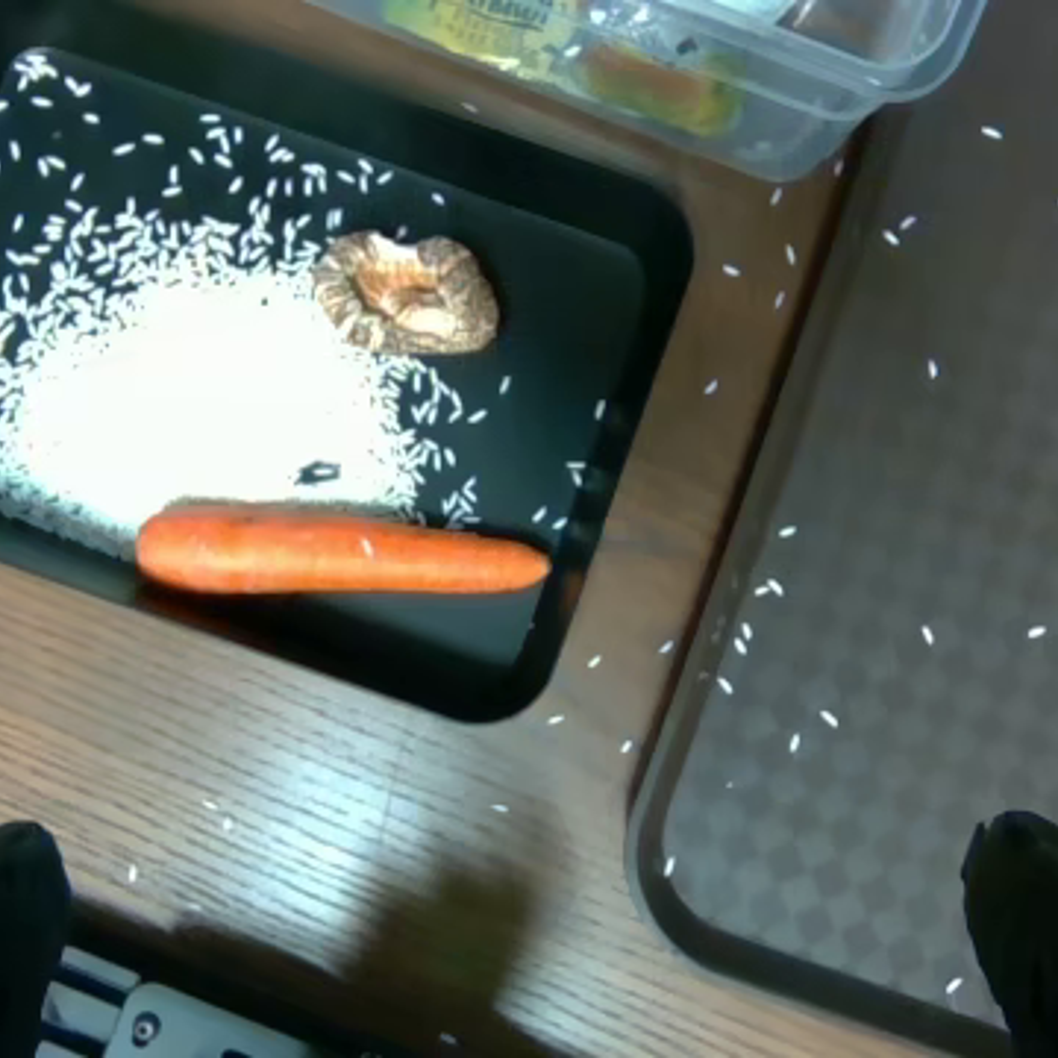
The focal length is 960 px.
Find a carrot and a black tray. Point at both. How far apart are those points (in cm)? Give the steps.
Carrot: pixel (233, 553), depth ≈ 31.9 cm
Black tray: pixel (574, 230), depth ≈ 34.8 cm
Gap in the image plane ≈ 16.4 cm
Depth gap = 34.8 - 31.9 = 2.9 cm
Distance = √(gap in the image plane² + depth gap²) = √(16.4² + 2.9²) = 16.7 cm
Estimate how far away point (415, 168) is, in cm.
34.9
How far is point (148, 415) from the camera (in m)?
0.345
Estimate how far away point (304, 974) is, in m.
0.340
